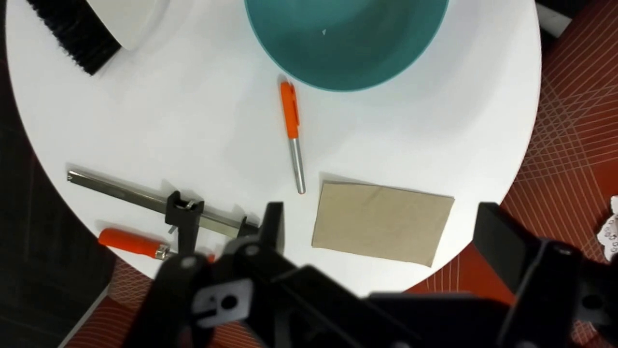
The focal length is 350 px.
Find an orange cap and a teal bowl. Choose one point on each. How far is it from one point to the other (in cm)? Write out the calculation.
Orange cap: pixel (288, 93), depth ≈ 39.4 cm
Teal bowl: pixel (342, 42), depth ≈ 37.1 cm
Difference in the image plane ≈ 7.5 cm
Depth difference = 39.4 - 37.1 = 2.3 cm
Straight-line distance = √(difference in the image plane² + depth difference²) = √(7.5² + 2.3²) = 7.8 cm
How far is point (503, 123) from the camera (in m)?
0.402
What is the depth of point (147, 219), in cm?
48.6
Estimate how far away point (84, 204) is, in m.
0.480
